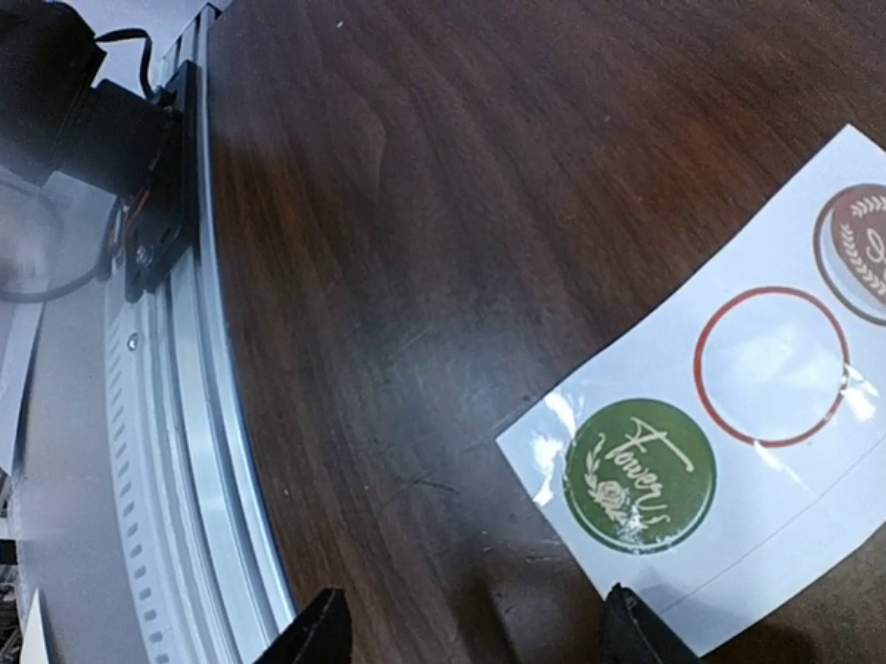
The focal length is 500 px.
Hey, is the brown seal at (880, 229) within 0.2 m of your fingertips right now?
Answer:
yep
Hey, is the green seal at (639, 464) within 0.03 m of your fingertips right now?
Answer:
nope
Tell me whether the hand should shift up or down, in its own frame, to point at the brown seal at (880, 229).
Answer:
up
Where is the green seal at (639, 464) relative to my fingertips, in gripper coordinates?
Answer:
right: 0.035 m, then up: 0.025 m, then forward: 0.020 m
